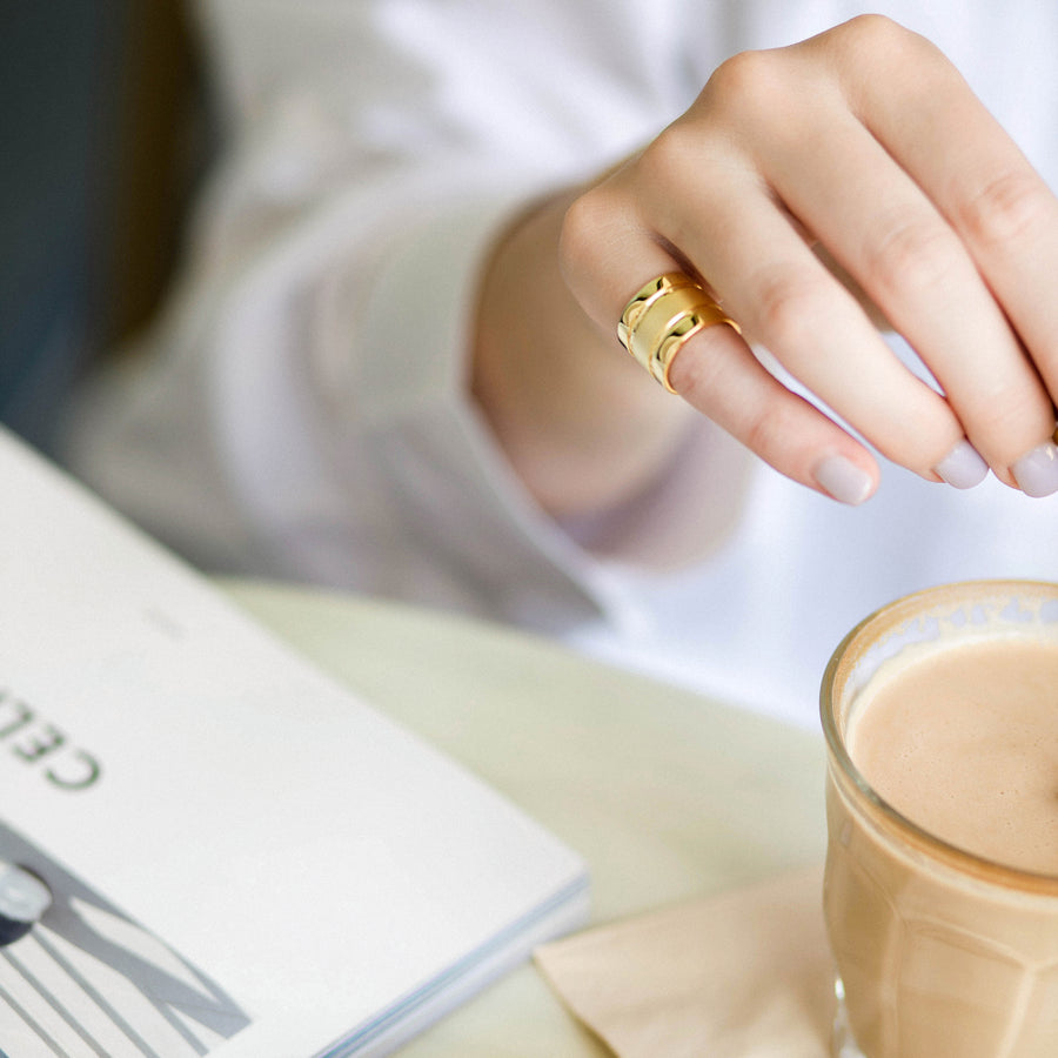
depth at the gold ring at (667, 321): 31 cm
